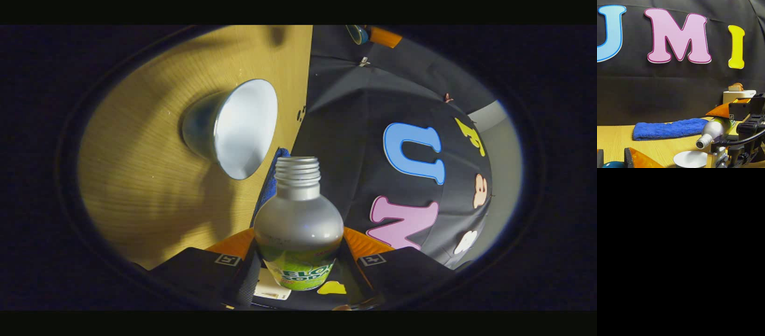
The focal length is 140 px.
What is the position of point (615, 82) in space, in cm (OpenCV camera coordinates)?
(-29.4, -0.8, 58.3)

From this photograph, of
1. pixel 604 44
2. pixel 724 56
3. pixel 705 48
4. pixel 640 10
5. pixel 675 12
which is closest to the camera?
pixel 604 44

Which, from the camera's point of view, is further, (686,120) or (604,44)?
(686,120)

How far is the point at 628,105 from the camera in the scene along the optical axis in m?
0.631

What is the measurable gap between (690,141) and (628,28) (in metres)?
0.605

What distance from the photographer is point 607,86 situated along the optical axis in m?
0.569

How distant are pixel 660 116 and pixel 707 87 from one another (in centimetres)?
33.0

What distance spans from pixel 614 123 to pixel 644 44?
46.7 cm

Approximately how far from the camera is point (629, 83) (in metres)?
0.612

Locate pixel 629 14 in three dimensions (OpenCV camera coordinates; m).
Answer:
(-0.211, -0.387, 0.569)

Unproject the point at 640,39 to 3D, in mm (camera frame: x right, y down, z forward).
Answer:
(-176, -241, 607)

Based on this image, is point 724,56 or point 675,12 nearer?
point 675,12

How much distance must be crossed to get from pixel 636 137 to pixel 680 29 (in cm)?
62.0

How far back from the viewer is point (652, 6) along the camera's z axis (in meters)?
0.624

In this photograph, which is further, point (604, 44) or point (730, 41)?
point (730, 41)

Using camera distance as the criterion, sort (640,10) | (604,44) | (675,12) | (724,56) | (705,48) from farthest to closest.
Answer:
(724,56) → (705,48) → (675,12) → (640,10) → (604,44)

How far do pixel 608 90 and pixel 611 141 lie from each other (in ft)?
0.891

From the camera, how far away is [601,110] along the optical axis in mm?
574

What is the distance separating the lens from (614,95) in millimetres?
592

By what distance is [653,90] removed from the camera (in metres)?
0.673

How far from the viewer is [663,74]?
683mm

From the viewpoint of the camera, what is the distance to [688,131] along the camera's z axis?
54.5 centimetres

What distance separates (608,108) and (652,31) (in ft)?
1.575
